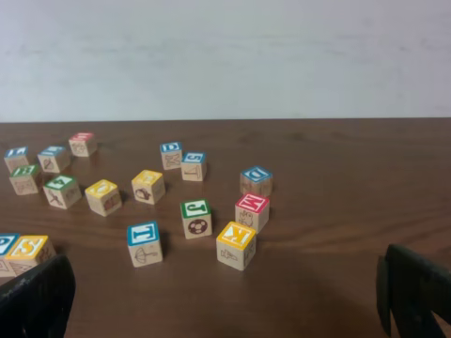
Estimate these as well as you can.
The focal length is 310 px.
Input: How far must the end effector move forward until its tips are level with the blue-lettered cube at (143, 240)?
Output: 16.8 cm more.
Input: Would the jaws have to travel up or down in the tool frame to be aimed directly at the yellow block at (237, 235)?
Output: For pointing at the yellow block at (237, 235), the required vertical shift in the end effector's frame is down.
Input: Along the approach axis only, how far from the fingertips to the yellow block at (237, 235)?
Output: It's 17.2 cm.
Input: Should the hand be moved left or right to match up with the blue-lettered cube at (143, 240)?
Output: Left for the blue-lettered cube at (143, 240).
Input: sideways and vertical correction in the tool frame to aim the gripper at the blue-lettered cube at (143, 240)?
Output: Move 7.6 cm to the left and 11.7 cm down.
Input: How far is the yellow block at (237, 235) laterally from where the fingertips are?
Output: 1.5 cm to the right, roughly.
